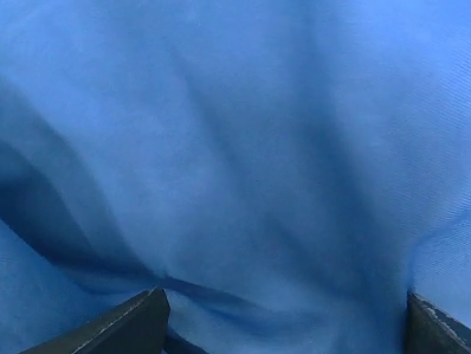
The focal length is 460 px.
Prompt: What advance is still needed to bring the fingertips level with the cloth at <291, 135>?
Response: Looks like 0.029m.

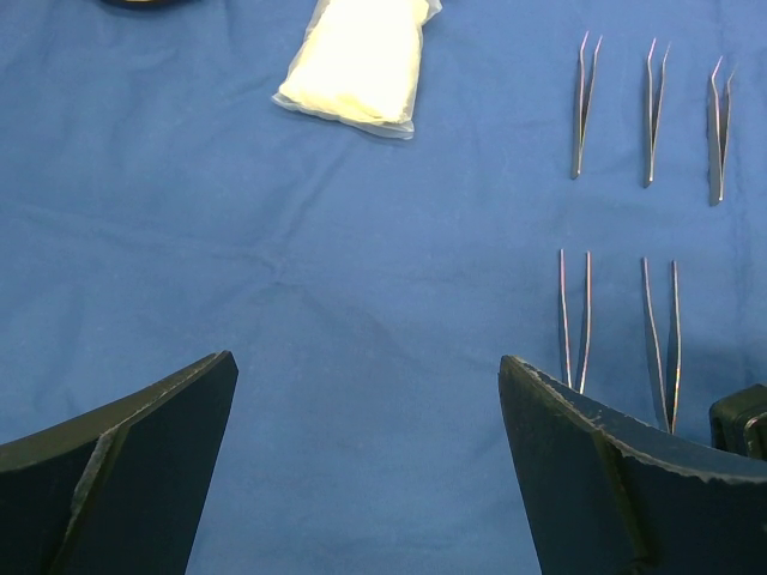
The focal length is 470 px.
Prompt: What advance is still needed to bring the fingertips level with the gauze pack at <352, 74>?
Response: Looks like 0.217m.

